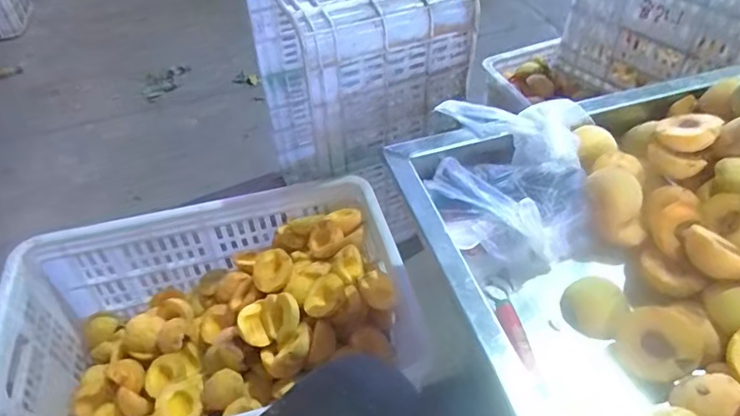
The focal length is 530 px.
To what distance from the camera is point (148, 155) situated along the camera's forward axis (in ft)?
4.149

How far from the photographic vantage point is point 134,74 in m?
1.520

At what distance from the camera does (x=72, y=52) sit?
1657 millimetres

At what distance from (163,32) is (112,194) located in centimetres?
69.3

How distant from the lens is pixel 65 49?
1674 millimetres

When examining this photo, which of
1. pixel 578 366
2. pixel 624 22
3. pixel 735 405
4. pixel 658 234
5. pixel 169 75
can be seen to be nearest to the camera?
pixel 735 405

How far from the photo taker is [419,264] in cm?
105.5

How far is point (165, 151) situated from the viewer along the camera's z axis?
4.191ft

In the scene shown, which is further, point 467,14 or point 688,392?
point 467,14

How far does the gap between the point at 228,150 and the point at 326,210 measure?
56.5cm

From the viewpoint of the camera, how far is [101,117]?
4.571ft

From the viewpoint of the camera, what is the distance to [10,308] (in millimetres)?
686

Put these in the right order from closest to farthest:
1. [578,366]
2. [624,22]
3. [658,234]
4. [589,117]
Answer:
[578,366] < [658,234] < [589,117] < [624,22]

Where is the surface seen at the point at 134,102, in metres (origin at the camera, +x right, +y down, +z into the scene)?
(-0.642, -0.288, 1.437)

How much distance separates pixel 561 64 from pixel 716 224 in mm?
534

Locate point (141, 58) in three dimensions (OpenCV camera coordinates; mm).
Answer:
(-681, -445, 1570)

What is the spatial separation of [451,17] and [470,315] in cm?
45.8

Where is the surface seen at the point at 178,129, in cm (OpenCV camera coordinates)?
(-48.8, -19.9, 134.1)

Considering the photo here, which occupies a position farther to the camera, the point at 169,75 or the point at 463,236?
the point at 169,75

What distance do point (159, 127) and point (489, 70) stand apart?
0.834 meters

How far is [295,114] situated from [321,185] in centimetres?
36.9

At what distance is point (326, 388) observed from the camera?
0.410 metres

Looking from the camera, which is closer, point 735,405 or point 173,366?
point 735,405
